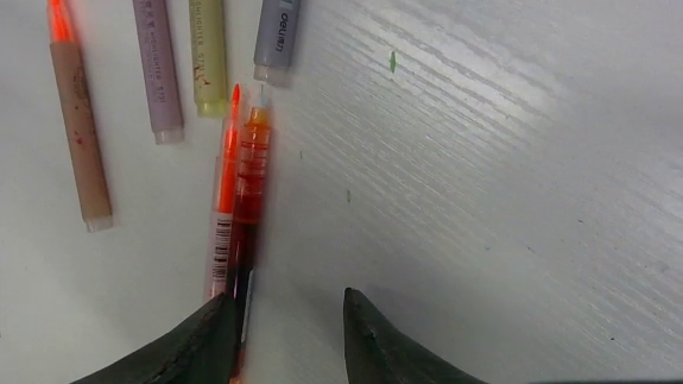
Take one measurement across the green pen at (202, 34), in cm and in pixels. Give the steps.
True size ≈ 1.1 cm
Endpoints: (191, 35), (223, 33)
Size in pixels = sqrt((223 - 191)^2 + (35 - 33)^2) = 32 px
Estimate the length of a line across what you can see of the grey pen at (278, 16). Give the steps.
True size ≈ 1.1 cm
Endpoints: (261, 14), (297, 19)
Size in pixels = sqrt((297 - 261)^2 + (19 - 14)^2) = 36 px
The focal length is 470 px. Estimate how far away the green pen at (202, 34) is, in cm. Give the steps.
Depth = focal length * true size / size in pixels = 470 * 1.1 / 32 = 16.2 cm
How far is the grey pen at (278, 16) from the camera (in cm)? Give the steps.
Depth = focal length * true size / size in pixels = 470 * 1.1 / 36 = 14.4 cm
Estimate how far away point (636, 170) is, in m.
0.115
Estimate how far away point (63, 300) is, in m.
0.235
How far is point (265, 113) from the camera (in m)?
0.160
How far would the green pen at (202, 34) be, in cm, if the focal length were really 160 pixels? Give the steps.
Depth = focal length * true size / size in pixels = 160 * 1.1 / 32 = 5.5 cm
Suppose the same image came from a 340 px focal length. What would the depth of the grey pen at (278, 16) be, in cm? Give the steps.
Depth = focal length * true size / size in pixels = 340 * 1.1 / 36 = 10.4 cm
